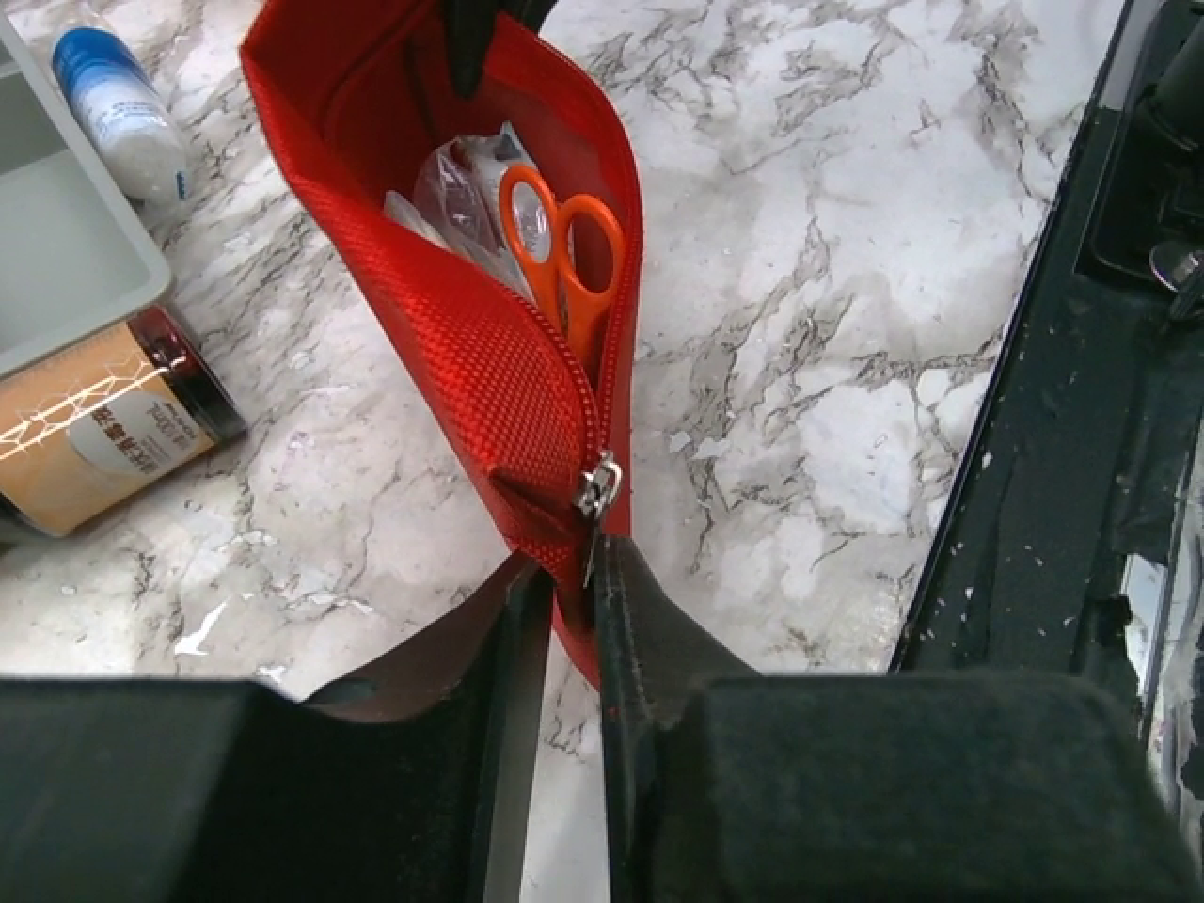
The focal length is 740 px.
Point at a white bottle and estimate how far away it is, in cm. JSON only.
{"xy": [115, 102], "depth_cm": 27.1}
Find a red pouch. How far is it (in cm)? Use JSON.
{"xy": [352, 95], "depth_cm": 17.5}
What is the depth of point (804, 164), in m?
0.307
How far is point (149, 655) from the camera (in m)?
0.206
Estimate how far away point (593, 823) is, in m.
0.185
